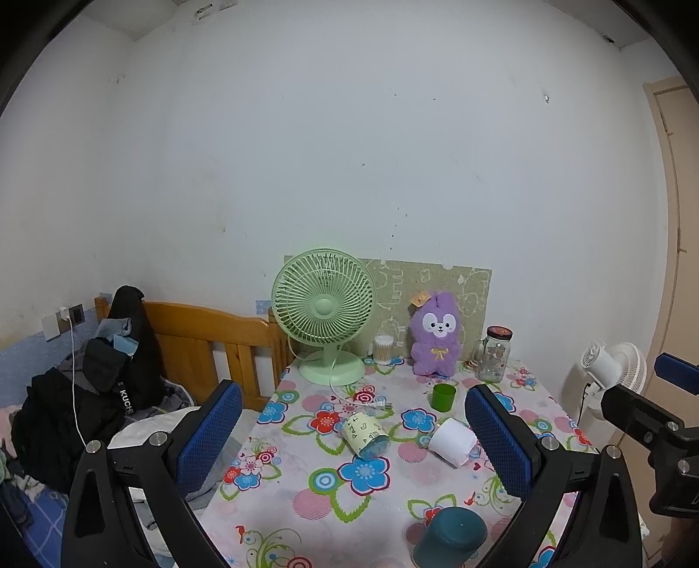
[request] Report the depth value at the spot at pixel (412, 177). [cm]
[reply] 65.3
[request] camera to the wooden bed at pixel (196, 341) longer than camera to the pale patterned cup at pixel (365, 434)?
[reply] yes
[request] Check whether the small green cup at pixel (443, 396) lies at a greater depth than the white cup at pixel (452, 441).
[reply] yes
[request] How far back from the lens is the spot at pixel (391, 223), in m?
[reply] 0.691
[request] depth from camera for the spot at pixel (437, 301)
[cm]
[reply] 70.4
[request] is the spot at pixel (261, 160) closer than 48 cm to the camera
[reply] no
